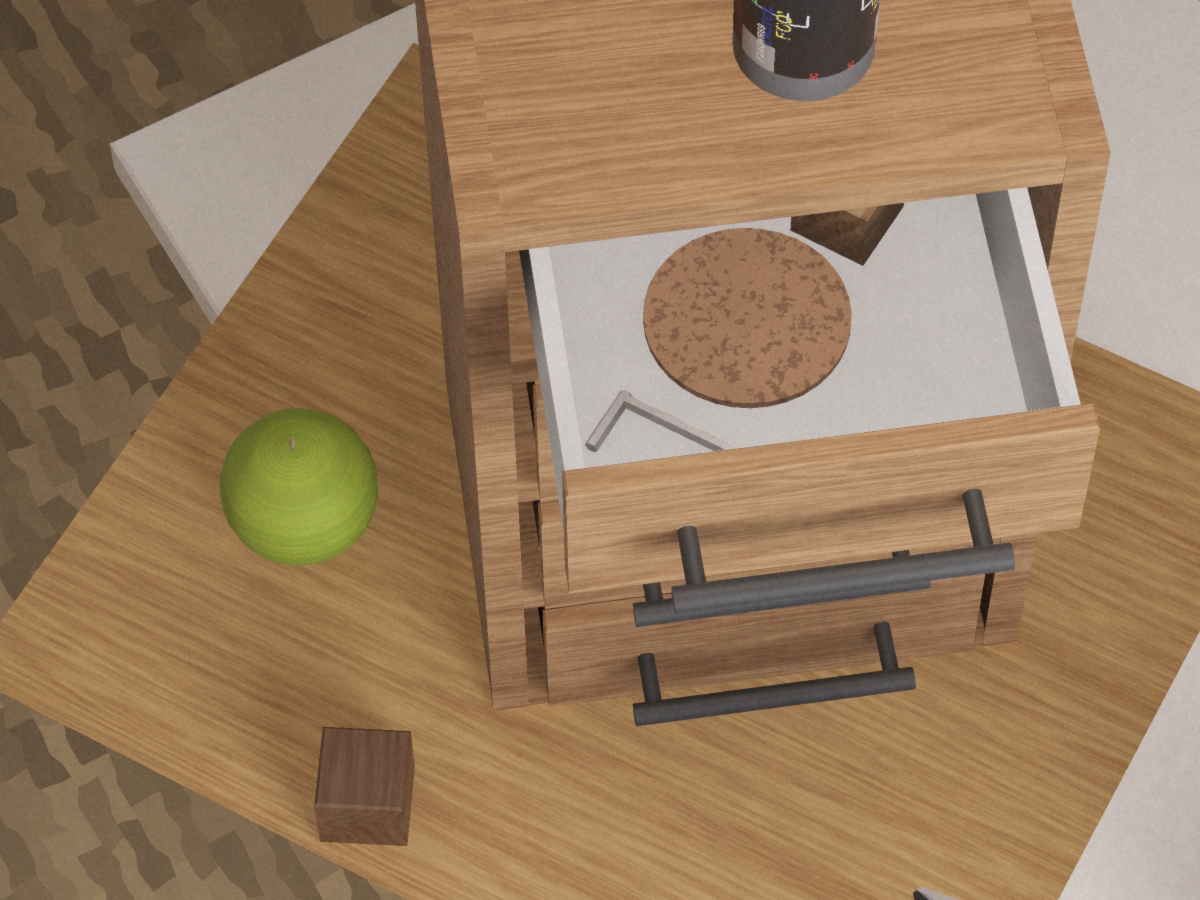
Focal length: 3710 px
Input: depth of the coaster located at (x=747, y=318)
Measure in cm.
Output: 155 cm
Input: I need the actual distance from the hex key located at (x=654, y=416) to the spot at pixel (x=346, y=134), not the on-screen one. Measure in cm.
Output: 52 cm
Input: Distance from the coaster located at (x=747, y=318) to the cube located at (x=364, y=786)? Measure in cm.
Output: 34 cm
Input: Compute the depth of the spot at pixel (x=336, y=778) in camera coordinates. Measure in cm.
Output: 176 cm
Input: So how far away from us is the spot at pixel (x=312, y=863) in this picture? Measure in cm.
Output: 254 cm
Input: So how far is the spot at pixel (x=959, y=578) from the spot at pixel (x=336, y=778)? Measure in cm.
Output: 31 cm
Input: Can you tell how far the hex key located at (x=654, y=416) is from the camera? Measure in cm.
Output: 153 cm
